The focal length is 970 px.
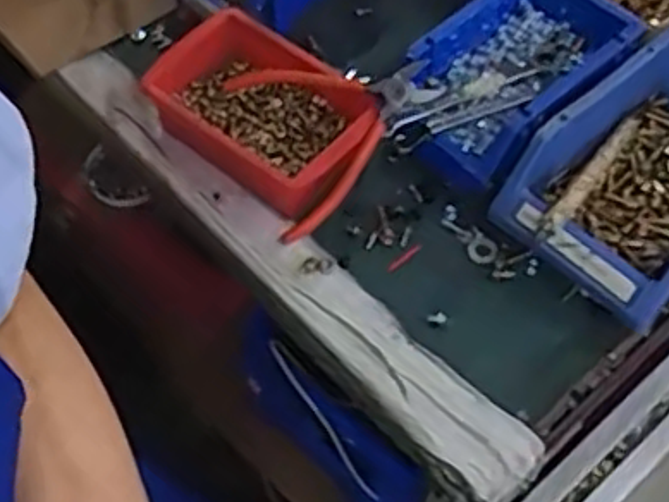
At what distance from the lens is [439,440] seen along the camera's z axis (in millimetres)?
593

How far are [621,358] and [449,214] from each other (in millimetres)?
144

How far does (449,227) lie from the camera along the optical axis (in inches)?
26.69

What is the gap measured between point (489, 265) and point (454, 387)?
0.314ft

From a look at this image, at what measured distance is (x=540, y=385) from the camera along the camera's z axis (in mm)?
615

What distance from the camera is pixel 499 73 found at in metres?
0.710

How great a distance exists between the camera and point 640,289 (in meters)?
0.602

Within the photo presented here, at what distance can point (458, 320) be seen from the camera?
64.0cm

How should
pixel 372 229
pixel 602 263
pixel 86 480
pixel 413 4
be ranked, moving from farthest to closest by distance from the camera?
pixel 413 4 > pixel 372 229 > pixel 602 263 > pixel 86 480

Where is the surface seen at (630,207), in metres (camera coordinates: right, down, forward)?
(0.195, -0.030, 0.665)

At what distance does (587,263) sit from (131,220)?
0.607 m

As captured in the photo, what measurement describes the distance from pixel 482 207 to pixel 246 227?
0.162m

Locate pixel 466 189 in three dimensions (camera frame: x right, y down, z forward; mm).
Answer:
(89, -43, 673)

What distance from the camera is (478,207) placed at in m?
0.670

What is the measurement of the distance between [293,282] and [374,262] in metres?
0.057

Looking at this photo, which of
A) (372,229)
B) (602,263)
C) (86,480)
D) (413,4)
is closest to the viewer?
(86,480)

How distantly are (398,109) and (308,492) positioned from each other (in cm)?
43.9

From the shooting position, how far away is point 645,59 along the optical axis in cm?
67.2

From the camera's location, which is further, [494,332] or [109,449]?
[494,332]

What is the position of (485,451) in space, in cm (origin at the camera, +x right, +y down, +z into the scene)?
(8.8, 11.7, 59.2)

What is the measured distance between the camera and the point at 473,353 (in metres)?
0.628

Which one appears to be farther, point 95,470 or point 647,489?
point 647,489

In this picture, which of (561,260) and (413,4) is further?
(413,4)
